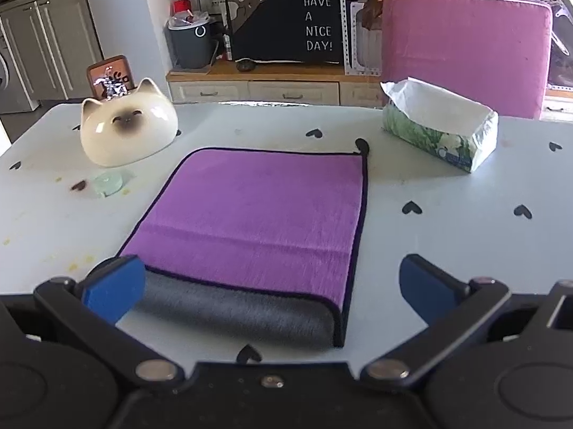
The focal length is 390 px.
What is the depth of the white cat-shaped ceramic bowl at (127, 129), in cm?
65.0
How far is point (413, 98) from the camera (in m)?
0.56
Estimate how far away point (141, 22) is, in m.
2.02
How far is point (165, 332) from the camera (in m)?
0.38
